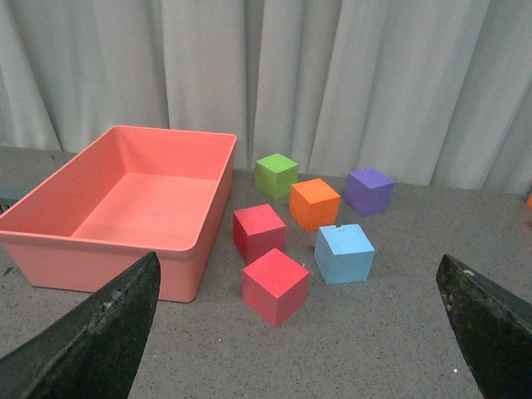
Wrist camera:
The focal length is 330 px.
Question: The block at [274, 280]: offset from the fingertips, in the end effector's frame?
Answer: Right by 0.1 cm, down by 20.6 cm, forward by 21.5 cm.

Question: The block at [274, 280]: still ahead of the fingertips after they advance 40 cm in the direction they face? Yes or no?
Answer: No.

